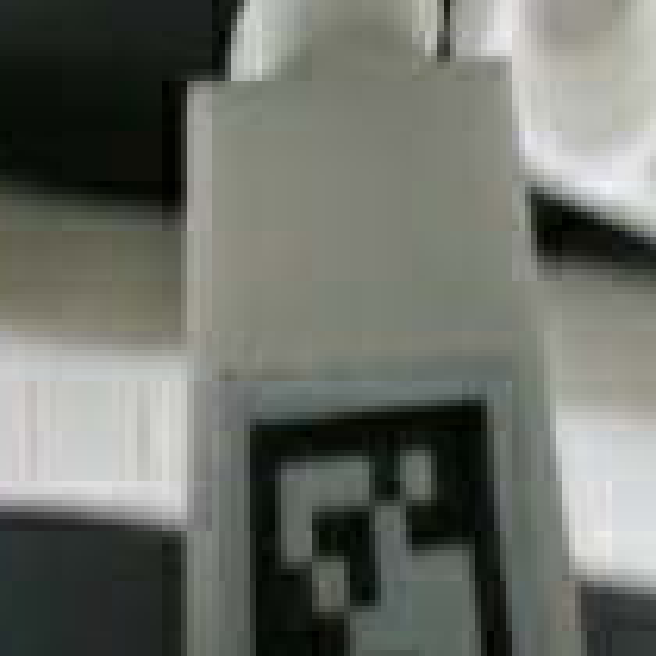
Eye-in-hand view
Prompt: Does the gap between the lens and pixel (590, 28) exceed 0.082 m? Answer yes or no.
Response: Yes.

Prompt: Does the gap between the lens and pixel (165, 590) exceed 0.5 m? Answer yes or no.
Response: No.

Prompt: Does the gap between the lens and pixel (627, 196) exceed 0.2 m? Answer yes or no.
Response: No.

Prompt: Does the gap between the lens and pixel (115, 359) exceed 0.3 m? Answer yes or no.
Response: No.

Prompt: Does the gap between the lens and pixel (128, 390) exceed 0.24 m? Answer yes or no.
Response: No.

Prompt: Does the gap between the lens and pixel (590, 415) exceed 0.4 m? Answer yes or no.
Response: No.

